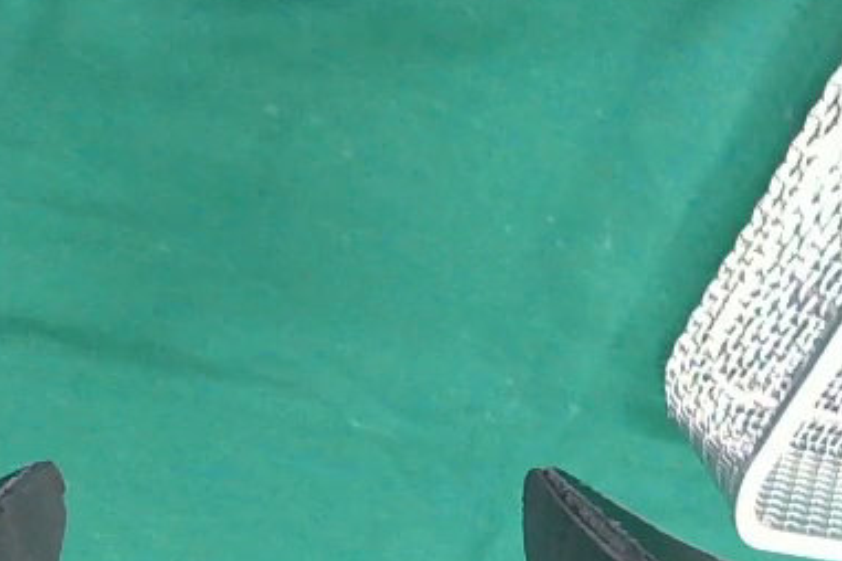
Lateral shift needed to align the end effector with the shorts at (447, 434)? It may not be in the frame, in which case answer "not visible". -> not visible
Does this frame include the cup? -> No
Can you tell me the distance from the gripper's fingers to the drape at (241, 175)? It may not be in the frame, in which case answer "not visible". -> About 128 mm
